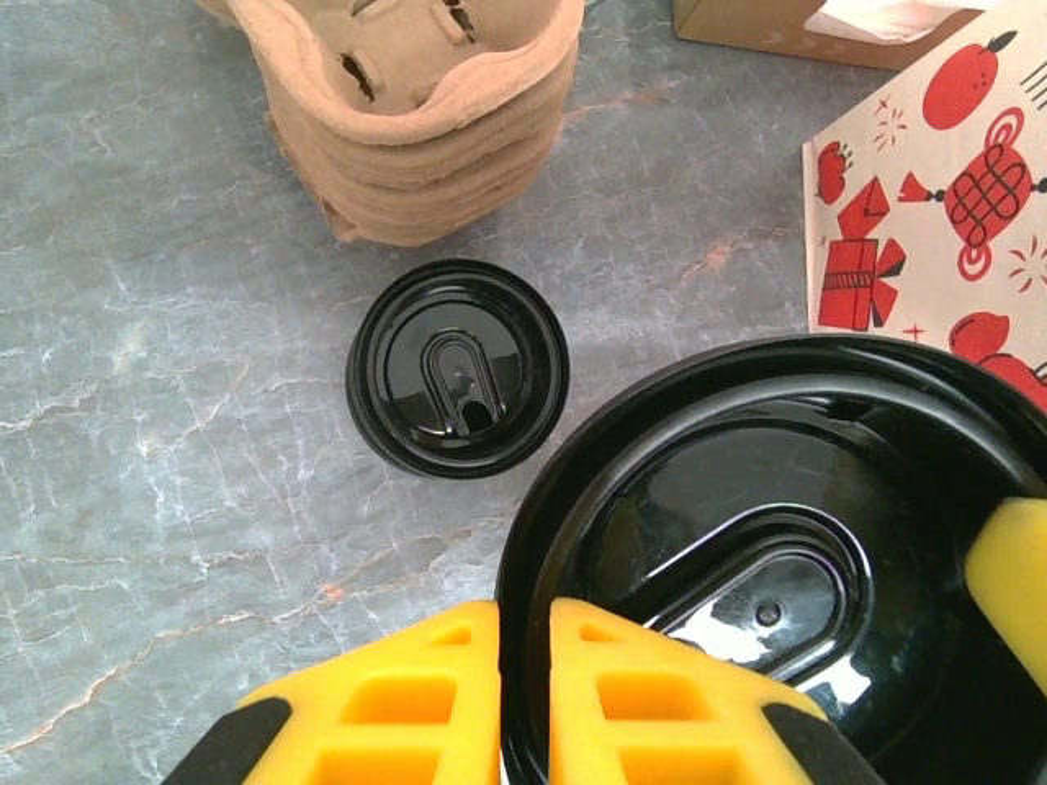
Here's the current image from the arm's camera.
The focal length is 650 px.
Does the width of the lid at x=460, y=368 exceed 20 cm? no
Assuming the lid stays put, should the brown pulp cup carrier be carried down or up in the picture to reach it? down
